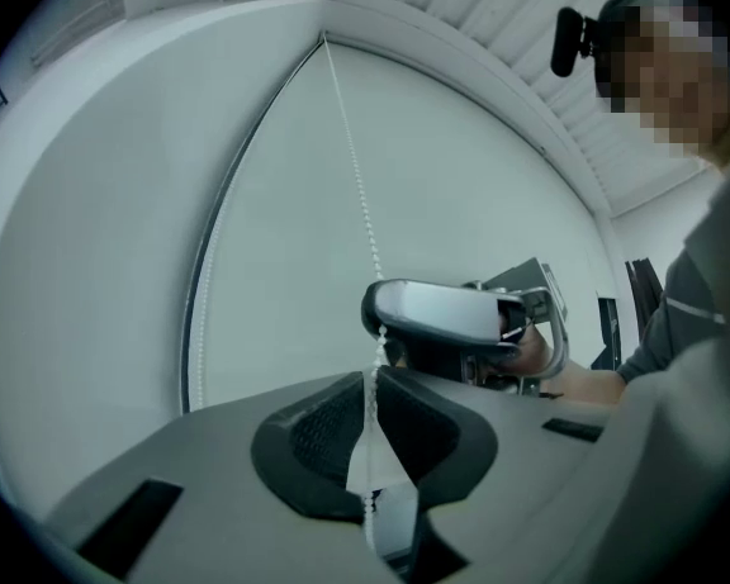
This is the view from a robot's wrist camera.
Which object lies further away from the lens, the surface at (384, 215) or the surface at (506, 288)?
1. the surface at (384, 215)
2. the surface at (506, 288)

1. the surface at (384, 215)

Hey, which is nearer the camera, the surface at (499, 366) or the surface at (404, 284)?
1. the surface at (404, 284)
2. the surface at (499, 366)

1. the surface at (404, 284)

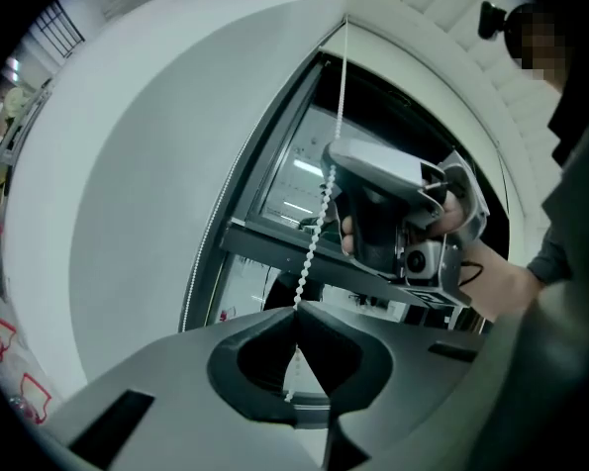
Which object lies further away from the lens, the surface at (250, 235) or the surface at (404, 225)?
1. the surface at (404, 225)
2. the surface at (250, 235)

2. the surface at (250, 235)

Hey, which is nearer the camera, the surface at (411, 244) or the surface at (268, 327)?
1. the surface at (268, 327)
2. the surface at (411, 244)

1. the surface at (268, 327)

